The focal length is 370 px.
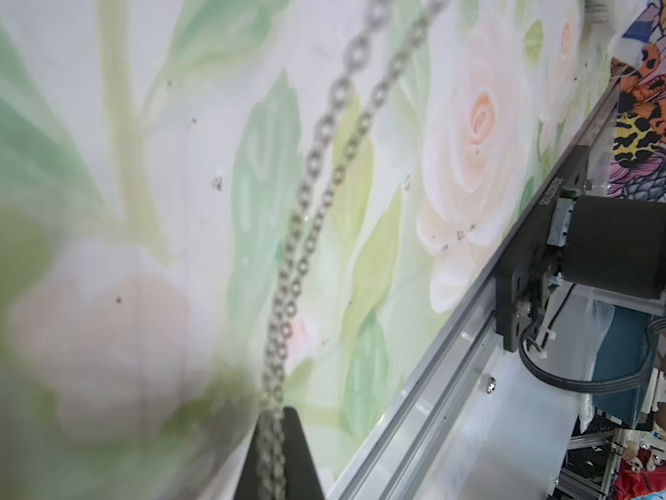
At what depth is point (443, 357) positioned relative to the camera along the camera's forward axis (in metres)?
0.208

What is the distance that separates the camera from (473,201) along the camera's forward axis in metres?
0.199

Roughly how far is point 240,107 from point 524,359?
22.1 centimetres

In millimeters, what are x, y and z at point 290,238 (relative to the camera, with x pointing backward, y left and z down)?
(-101, 12, -3)

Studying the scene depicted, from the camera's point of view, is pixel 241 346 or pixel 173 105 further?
pixel 241 346

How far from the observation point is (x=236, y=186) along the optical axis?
0.084 metres

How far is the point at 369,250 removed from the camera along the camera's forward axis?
0.133 meters

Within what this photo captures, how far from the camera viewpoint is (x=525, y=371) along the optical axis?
1.176ft

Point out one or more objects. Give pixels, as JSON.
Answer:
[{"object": "doubled silver necklace chain", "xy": [272, 446]}]

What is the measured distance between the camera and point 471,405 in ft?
0.812

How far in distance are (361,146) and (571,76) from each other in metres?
0.274

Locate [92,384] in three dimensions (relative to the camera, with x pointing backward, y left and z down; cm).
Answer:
(-6.7, 4.6, 2.4)

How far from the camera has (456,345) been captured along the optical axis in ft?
0.720

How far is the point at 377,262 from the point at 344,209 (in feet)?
0.095

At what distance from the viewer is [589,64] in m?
0.353

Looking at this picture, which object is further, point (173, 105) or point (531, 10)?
point (531, 10)

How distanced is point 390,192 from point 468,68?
74 mm

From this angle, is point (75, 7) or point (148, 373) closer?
point (75, 7)
